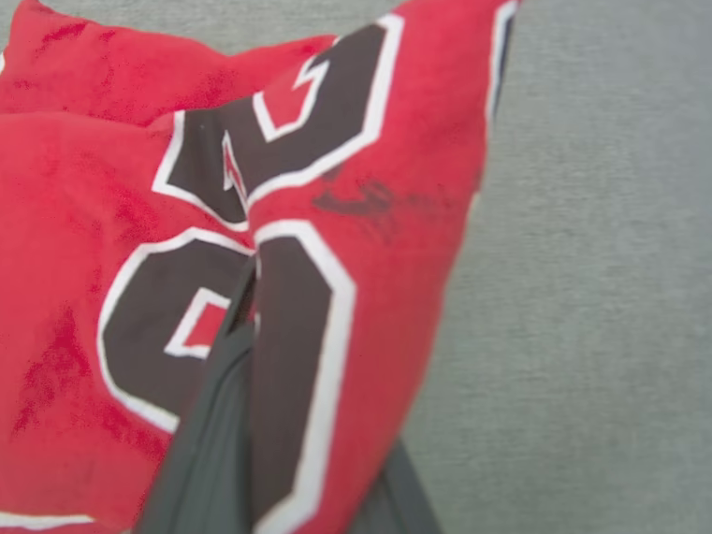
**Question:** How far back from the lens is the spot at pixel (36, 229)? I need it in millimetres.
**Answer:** About 102 millimetres.

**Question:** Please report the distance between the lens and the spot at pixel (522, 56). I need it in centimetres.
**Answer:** About 21.5 centimetres.

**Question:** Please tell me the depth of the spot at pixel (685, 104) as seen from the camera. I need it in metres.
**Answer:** About 0.226 metres.

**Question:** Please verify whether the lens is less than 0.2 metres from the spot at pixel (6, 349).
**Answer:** Yes.

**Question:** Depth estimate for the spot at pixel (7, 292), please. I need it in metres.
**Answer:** About 0.099 metres.

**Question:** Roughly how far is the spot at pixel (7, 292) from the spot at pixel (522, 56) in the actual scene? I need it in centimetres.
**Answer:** About 22.1 centimetres.

